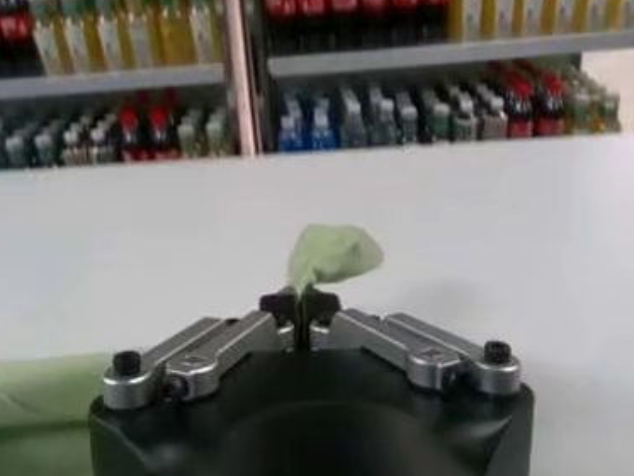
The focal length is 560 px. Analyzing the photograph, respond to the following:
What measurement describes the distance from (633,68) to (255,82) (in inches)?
44.29

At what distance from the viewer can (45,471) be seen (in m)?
0.245

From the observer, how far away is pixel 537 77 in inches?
55.48

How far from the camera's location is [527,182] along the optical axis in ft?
1.503

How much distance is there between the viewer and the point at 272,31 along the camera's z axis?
1283mm

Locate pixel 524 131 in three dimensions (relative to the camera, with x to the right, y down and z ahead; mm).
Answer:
(509, -262, 1357)

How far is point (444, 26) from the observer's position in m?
1.304

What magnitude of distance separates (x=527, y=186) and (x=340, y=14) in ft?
3.145

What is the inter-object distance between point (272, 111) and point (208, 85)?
0.258 metres

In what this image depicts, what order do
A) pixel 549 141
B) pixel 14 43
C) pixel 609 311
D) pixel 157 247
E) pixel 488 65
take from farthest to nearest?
pixel 488 65, pixel 14 43, pixel 549 141, pixel 157 247, pixel 609 311

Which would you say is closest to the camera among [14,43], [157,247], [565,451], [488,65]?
[565,451]

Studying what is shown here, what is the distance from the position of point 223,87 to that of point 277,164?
105.3 cm

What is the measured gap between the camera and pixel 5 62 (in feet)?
4.239

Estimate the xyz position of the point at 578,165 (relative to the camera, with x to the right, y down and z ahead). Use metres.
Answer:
(0.228, -0.063, 0.482)

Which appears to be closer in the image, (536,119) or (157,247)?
(157,247)

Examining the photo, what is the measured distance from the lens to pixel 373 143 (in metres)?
1.391

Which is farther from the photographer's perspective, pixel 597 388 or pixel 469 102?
pixel 469 102

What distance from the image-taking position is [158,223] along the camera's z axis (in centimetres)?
43.0

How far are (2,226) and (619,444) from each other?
447 millimetres

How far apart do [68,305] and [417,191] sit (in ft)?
0.898

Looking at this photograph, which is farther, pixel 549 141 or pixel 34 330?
pixel 549 141

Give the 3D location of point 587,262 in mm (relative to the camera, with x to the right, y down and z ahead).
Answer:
(168, 15, 347)

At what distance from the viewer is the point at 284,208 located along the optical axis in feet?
1.447
